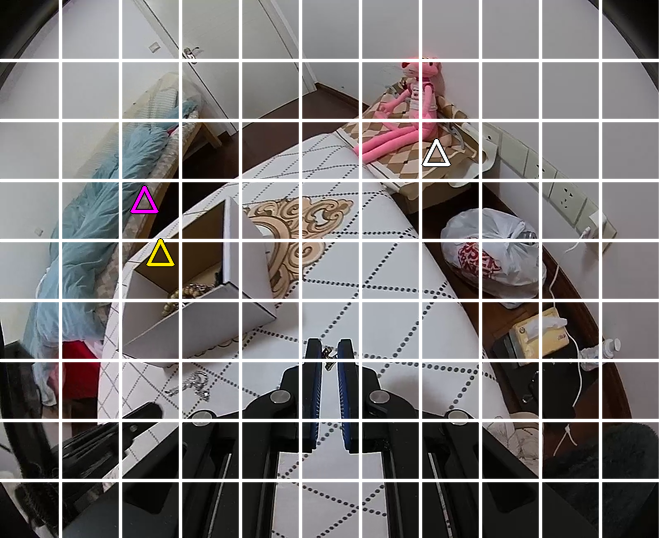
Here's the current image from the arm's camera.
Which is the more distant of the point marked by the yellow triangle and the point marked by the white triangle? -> That would be the point marked by the white triangle.
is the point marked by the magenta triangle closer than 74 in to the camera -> yes
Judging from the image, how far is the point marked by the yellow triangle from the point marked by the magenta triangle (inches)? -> Approximately 30.2 in.
